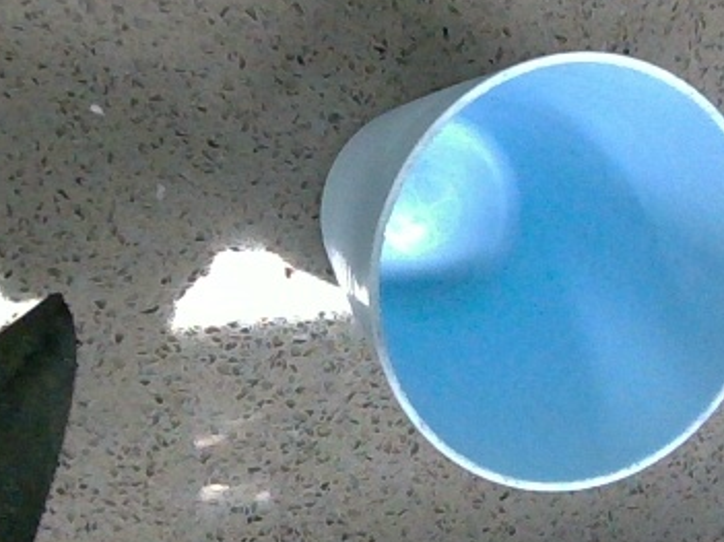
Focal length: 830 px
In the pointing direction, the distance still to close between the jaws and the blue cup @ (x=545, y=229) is 93mm.
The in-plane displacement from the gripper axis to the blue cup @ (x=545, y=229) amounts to 42mm to the right and 46mm down.
